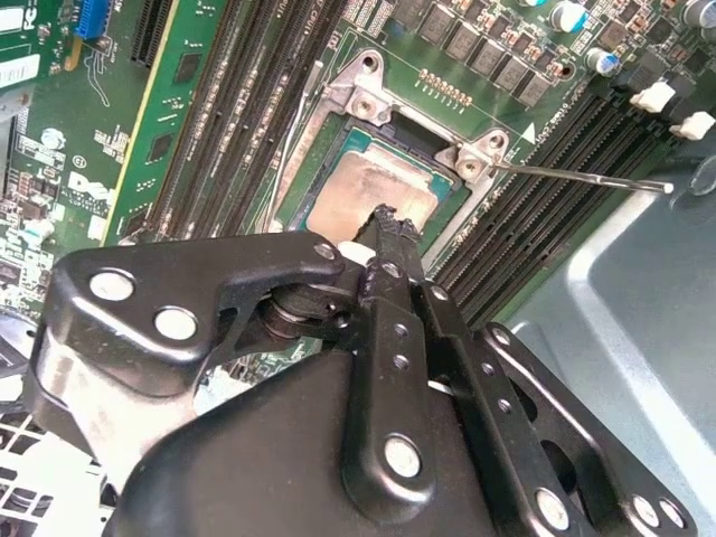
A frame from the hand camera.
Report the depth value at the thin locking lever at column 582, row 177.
12.7cm.
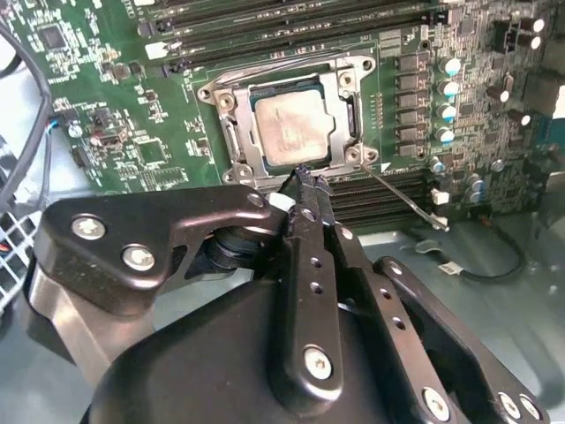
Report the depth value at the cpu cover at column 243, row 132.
21.0cm.
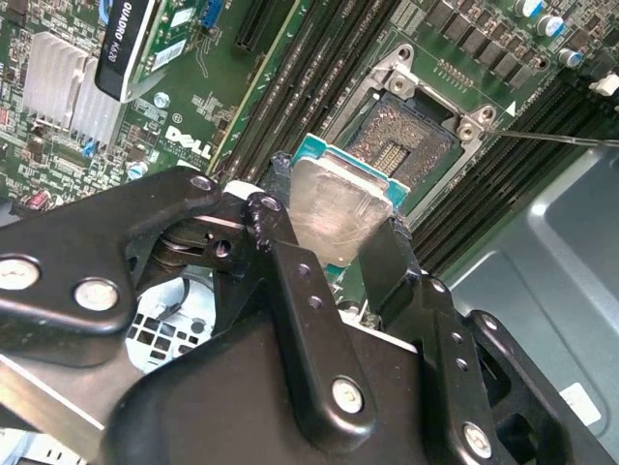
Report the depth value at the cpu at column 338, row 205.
14.5cm.
